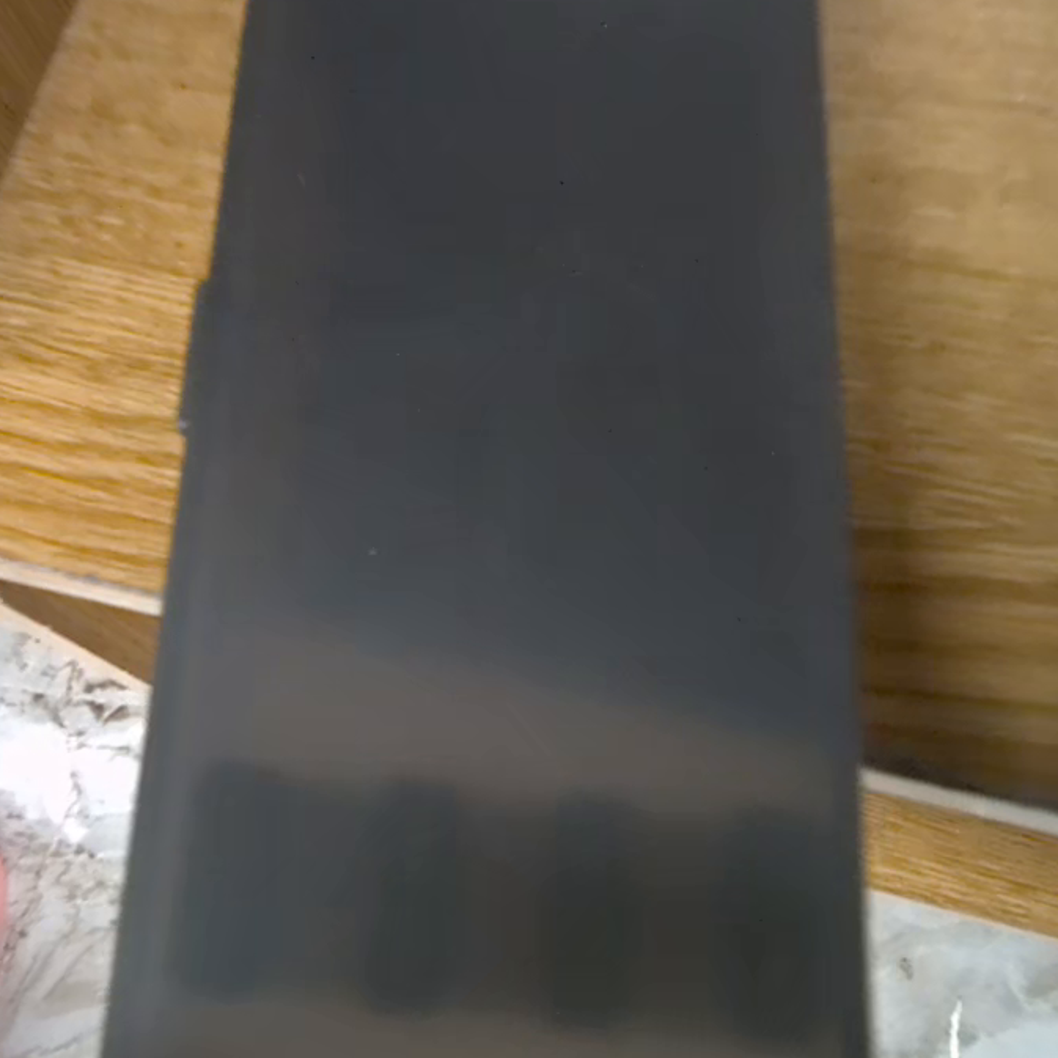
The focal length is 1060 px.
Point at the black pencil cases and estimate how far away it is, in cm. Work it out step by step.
Location: (516, 467)
Endpoints: (165, 592), (851, 592)
Apparent size = 851 - 165 = 686 px
Physical size ≈ 6.7 cm
Distance from the camera = focal length * physical size / apparent size = 1060 * 6.7 / 686 = 10.4 cm
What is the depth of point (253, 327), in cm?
11.3
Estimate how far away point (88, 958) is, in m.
0.297
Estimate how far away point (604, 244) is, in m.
0.112
